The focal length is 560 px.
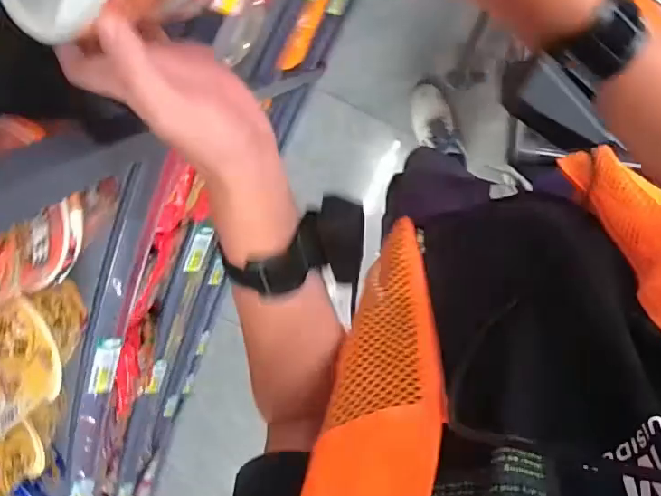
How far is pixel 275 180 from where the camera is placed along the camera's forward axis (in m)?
0.354

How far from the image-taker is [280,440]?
17.72 inches

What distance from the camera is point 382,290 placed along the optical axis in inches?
18.82

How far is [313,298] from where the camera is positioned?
0.407 metres

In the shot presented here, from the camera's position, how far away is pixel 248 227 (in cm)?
35.1

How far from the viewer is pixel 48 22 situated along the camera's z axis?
0.908 feet

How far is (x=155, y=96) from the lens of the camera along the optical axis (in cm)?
27.1

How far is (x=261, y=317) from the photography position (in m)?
0.396

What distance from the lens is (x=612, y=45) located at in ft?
0.829
